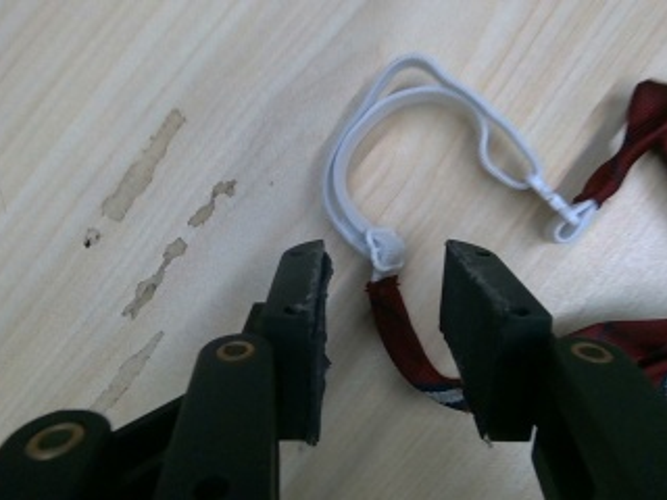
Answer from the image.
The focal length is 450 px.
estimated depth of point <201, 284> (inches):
5.3
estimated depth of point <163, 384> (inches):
5.3
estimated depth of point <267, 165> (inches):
5.3
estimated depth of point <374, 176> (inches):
5.1
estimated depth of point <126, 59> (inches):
5.5
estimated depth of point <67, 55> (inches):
5.6
